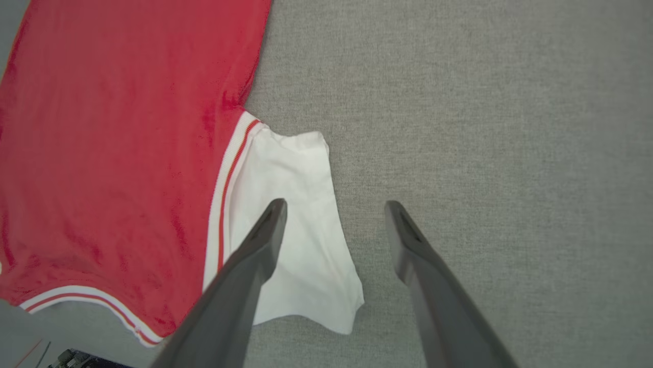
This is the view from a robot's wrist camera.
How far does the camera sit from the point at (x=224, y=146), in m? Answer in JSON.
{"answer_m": 0.181}
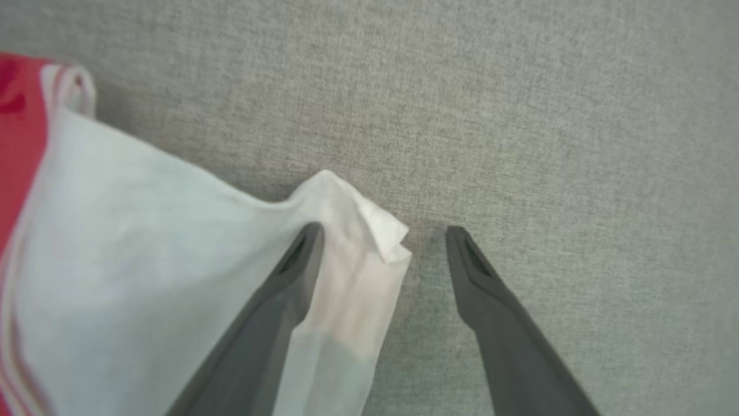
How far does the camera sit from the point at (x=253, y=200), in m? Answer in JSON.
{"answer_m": 0.089}
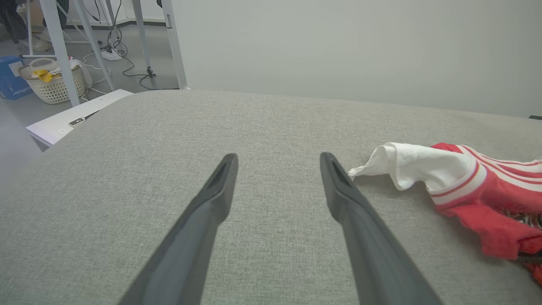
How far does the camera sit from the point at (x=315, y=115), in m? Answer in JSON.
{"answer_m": 0.338}
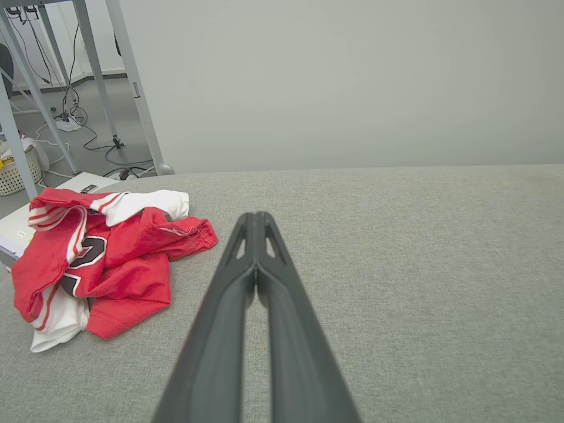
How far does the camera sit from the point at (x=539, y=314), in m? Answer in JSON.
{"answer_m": 0.247}
